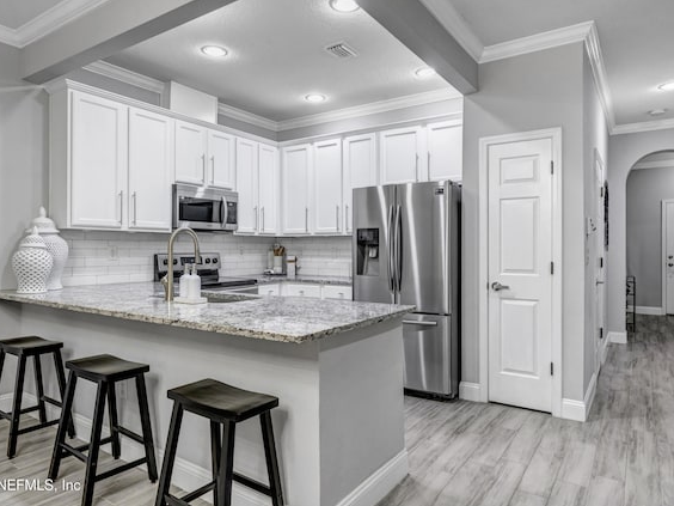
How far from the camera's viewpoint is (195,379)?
223 centimetres

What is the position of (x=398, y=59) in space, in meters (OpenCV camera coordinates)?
(0.48, -1.51, 3.68)

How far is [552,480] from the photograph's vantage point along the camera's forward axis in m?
2.39

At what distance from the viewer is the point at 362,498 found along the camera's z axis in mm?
2070

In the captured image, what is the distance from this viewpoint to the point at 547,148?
10.9 feet

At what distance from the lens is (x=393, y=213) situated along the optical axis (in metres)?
3.82

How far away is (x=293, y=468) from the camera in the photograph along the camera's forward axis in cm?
192

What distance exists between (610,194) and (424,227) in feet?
11.4

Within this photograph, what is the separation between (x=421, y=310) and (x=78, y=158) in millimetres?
2769

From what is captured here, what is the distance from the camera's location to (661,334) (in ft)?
21.2

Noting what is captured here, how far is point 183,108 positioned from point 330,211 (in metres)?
1.73

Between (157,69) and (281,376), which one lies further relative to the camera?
(157,69)

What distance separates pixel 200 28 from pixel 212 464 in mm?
2706

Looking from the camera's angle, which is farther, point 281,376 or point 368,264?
point 368,264

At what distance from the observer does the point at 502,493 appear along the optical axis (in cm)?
225

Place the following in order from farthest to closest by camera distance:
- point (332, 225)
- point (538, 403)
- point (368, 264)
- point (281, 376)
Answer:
1. point (332, 225)
2. point (368, 264)
3. point (538, 403)
4. point (281, 376)

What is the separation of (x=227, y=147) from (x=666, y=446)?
4.07 meters

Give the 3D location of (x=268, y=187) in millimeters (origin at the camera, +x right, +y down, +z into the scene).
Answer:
(-747, -714, 5084)

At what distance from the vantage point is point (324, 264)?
534cm

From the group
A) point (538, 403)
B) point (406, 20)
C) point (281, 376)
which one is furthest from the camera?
point (538, 403)

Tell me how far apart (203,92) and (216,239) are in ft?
4.75

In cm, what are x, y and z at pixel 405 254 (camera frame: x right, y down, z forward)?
(55, 1, 376)
